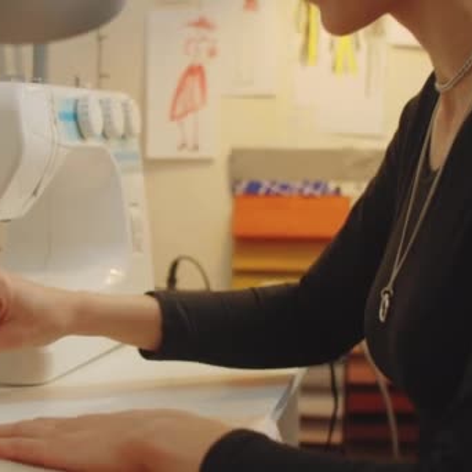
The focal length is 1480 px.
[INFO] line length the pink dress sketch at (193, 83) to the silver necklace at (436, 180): 3.7 feet
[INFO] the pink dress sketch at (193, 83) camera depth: 8.2 feet
